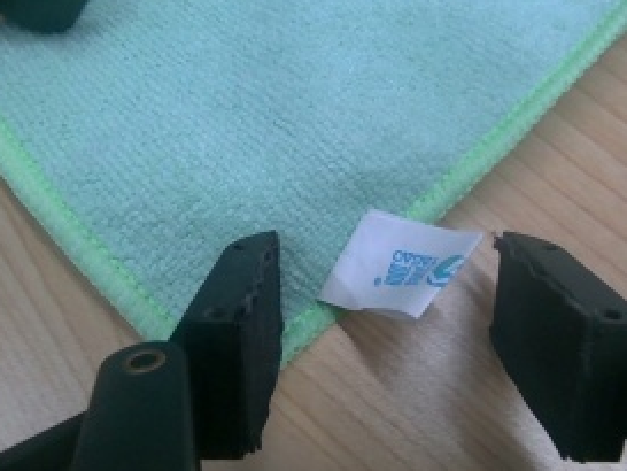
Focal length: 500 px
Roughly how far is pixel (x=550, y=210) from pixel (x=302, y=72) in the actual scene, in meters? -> They're about 0.07 meters apart.
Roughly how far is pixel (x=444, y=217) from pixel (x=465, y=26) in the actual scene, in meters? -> They're about 0.06 meters apart.
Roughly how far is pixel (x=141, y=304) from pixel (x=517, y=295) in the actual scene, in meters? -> They're about 0.07 meters apart.
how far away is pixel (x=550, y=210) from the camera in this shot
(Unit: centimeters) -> Roughly 12 centimeters.
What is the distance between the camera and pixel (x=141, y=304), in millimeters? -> Maybe 97 millimeters.
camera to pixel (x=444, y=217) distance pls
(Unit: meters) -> It's about 0.10 meters away.
